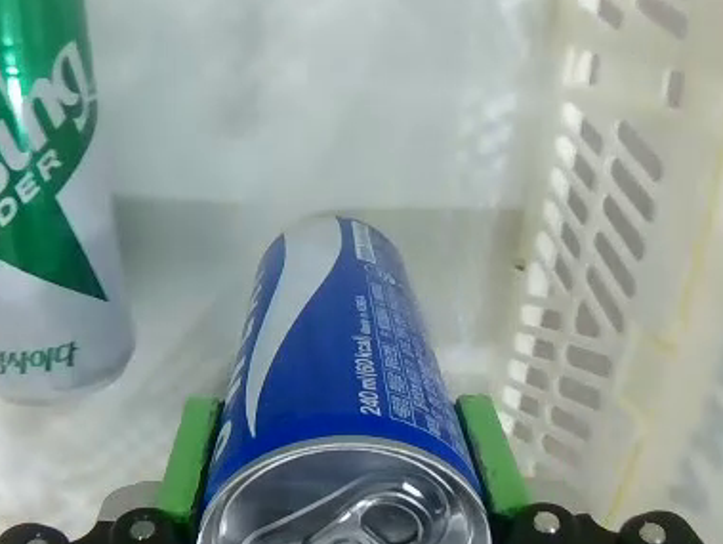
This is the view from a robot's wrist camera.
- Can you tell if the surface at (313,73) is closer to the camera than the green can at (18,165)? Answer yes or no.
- no
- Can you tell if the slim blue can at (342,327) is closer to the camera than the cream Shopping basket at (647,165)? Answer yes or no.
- yes
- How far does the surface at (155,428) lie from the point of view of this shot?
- It's 25 centimetres away.
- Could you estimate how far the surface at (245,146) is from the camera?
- About 22 centimetres from the camera.
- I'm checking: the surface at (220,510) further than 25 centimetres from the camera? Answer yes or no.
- no
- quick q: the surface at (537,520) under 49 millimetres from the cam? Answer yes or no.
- no
